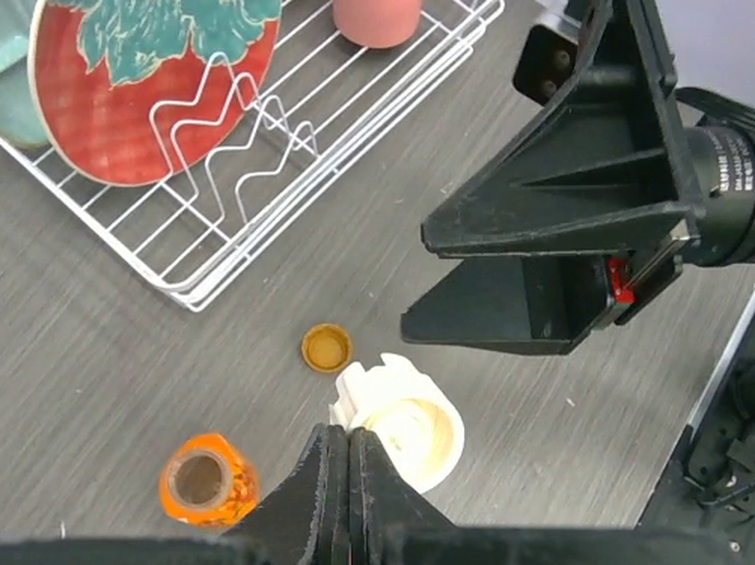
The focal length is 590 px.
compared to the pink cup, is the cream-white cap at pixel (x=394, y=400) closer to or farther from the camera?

Closer.

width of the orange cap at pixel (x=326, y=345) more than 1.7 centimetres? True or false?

True.

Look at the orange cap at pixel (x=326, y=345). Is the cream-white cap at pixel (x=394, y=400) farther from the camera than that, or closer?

Closer.

